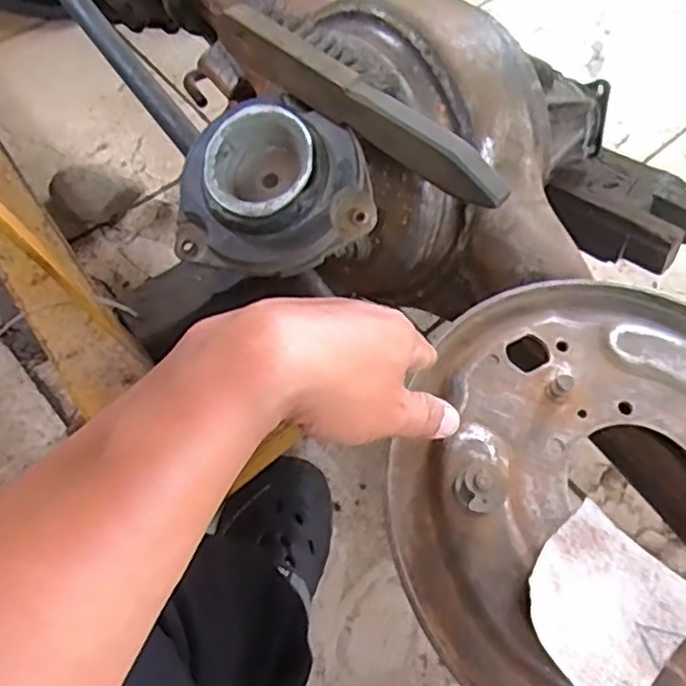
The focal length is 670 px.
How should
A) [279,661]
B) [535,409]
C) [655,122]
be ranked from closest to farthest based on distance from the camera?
[535,409] → [279,661] → [655,122]

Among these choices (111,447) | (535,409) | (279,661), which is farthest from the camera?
(279,661)

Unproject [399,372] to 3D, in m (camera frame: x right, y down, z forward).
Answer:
(0.025, 0.013, 0.300)

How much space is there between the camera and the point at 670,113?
1.010m

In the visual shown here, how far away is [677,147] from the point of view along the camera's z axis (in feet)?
3.213

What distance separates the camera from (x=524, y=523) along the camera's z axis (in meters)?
0.387

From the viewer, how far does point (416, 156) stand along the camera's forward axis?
41.8cm

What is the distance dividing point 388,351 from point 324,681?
49.9 centimetres

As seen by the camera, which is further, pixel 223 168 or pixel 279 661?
pixel 279 661

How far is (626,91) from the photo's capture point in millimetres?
1027

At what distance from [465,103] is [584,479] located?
0.496 meters

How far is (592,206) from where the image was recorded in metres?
0.686

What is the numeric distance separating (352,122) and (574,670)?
34.2cm

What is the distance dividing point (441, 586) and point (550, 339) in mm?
177

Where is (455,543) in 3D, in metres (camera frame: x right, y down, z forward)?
(0.064, 0.113, 0.380)

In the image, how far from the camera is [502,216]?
1.585ft

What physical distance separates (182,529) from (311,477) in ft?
1.557

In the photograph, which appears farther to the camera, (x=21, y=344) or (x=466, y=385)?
(x=21, y=344)

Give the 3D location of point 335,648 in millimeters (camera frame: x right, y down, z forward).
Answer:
(-7, 310, 680)

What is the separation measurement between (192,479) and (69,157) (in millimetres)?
768

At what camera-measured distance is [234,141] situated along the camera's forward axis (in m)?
0.446

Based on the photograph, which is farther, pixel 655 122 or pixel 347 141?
pixel 655 122

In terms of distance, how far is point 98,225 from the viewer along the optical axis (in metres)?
0.856
